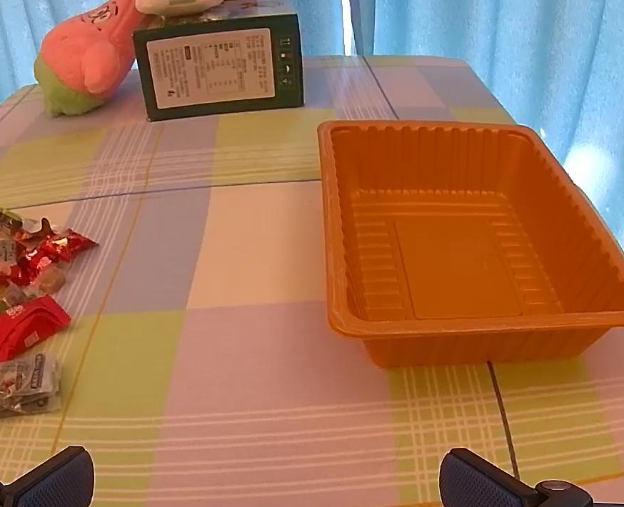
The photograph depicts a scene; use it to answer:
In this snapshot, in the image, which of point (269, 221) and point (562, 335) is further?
point (269, 221)

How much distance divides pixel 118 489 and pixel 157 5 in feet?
1.818

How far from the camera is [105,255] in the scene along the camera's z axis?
0.461 meters

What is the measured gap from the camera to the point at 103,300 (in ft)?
1.363

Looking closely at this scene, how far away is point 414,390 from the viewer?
1.118ft

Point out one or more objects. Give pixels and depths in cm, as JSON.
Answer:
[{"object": "orange tray", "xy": [475, 331], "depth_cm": 29.2}]

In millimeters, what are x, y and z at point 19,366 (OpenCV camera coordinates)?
(-206, 76, 332)

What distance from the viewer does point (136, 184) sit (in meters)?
0.553

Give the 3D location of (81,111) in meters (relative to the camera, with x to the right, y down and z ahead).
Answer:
(-0.327, -0.216, 0.713)

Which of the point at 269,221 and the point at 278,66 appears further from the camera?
the point at 278,66

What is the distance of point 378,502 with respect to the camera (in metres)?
0.280

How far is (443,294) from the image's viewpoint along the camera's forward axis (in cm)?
41.4

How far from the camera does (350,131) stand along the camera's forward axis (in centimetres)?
50.1

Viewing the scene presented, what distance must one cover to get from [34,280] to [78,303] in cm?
6.1

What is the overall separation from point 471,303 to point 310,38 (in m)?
0.645

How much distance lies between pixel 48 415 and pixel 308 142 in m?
0.409

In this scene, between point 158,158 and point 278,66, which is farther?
point 278,66

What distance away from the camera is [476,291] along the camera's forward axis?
1.361ft
